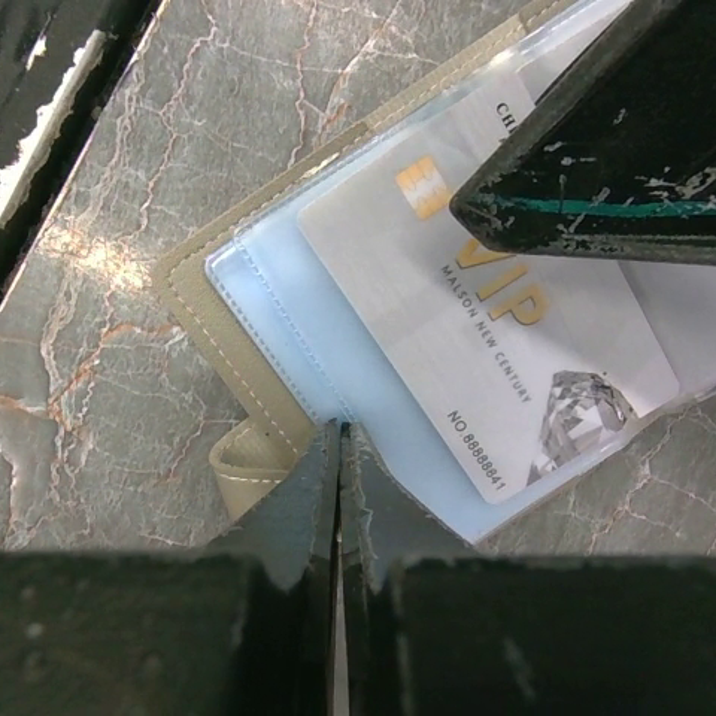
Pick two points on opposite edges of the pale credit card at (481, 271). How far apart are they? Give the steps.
Real size ≈ 8.6 cm
Opposite edges: (402, 141), (591, 449)
Size in the image = √((591 − 402)² + (449 − 141)²) = 361 px
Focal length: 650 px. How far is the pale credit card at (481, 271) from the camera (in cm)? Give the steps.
Distance = focal length × real size ÷ size in the image = 650 × 8.6 ÷ 361 = 15.5 cm
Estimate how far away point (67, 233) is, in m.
0.140
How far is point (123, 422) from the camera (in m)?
0.150
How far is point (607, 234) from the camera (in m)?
0.102
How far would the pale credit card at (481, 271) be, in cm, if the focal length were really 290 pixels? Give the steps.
Distance = focal length × real size ÷ size in the image = 290 × 8.6 ÷ 361 = 6.9 cm
